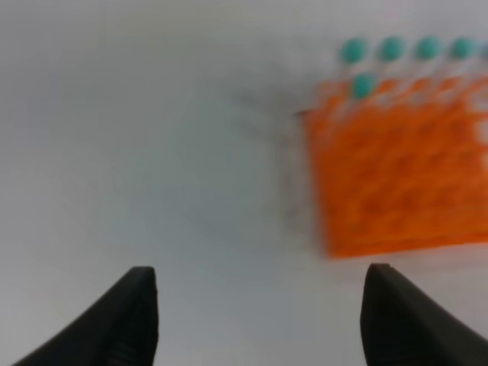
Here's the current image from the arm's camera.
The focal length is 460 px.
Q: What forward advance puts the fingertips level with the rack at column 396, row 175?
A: About 34.0 centimeters.
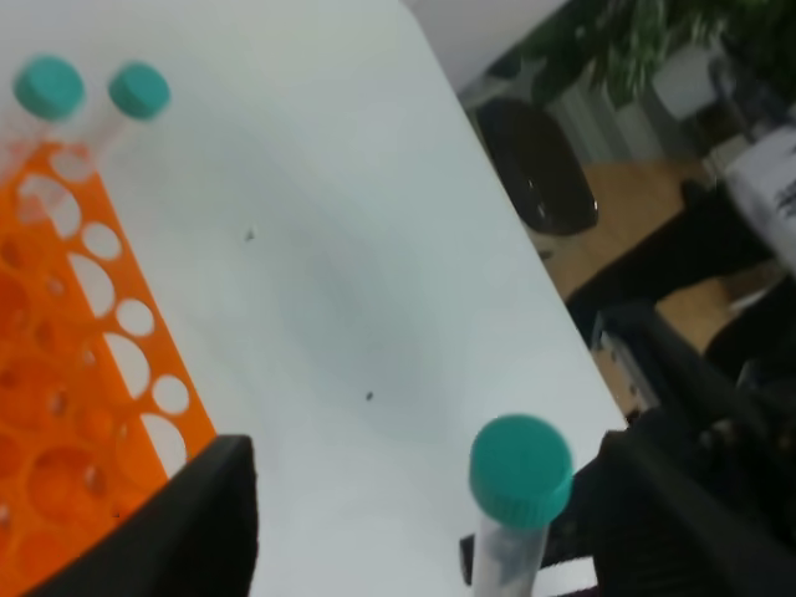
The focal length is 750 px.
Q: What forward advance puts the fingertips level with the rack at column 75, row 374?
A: About 17.5 centimeters.
